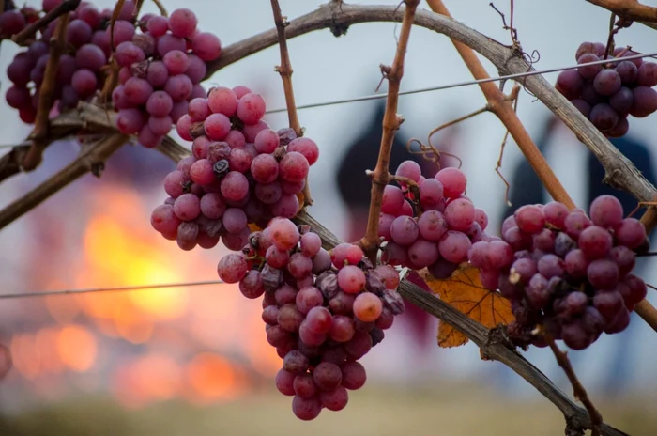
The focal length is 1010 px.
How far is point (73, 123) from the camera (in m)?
0.798
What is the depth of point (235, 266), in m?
0.566
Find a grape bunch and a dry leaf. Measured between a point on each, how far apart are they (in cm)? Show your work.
Grape bunch: pixel (314, 310), depth ≈ 54.0 cm
Dry leaf: pixel (467, 303), depth ≈ 63.9 cm
Difference across the image ≈ 9.6 cm
Depth difference = 63.9 - 54.0 = 9.9 cm
Distance = √(difference across the image² + depth difference²) = √(9.6² + 9.9²) = 13.8 cm
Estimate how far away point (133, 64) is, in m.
0.695
